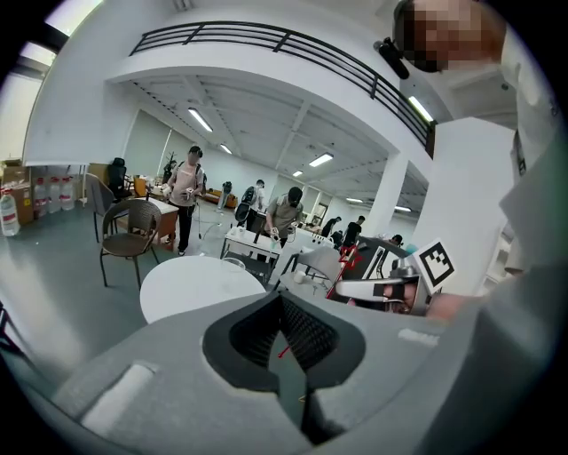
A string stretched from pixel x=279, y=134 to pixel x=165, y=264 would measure 11.9 feet.
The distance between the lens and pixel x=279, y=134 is 10.0 feet.
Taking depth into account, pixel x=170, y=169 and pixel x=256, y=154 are 10.3 feet apart.
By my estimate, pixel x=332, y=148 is 8.8 feet from the camera.
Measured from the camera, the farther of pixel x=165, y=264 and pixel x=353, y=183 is pixel x=353, y=183.
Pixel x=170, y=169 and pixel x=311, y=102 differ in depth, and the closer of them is pixel x=311, y=102.
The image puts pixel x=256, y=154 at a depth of 15.8 feet.
